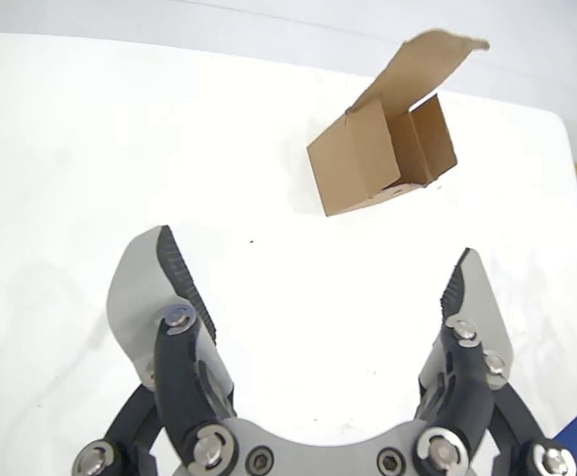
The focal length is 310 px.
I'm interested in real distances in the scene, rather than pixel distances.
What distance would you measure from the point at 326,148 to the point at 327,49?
1.158 m

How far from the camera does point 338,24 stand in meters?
1.279

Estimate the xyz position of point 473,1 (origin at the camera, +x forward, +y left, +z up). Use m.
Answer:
(1.696, -1.098, 1.423)

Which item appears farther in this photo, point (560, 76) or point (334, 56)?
point (560, 76)

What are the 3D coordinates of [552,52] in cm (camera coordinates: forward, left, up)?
(201.7, -194.2, 139.0)

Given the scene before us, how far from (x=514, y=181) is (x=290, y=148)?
410 mm

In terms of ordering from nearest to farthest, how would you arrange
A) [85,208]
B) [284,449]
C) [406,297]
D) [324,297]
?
[284,449]
[85,208]
[324,297]
[406,297]

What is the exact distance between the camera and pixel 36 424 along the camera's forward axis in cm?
22.8

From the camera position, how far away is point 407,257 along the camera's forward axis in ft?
1.238

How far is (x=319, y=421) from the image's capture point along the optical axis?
30.7 centimetres

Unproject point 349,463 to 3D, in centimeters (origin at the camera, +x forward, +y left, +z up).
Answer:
(5.4, -1.1, -4.2)

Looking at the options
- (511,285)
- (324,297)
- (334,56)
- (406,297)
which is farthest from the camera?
(334,56)

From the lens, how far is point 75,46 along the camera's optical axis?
27.0 cm

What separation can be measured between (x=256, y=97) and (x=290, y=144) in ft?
0.192

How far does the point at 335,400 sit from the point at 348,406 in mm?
19

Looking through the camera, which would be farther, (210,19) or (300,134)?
(210,19)

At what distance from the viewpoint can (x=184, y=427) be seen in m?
0.065

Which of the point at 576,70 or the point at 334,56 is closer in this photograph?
the point at 334,56

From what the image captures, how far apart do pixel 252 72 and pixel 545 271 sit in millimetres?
566

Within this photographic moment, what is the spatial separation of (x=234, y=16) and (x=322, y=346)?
1.201 m

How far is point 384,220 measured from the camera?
14.57 inches

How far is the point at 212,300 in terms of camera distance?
0.937 feet

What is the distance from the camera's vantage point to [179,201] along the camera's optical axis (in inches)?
11.28
